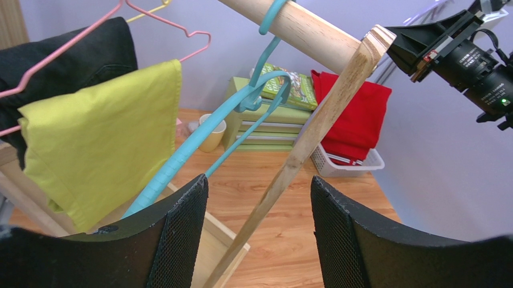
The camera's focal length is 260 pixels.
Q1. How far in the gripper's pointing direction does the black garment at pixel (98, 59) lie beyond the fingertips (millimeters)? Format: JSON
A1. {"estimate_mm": 276}

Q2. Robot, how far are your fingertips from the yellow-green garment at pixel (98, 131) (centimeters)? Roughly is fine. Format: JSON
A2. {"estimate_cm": 30}

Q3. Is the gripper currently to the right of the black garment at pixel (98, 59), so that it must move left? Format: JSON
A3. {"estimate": true}

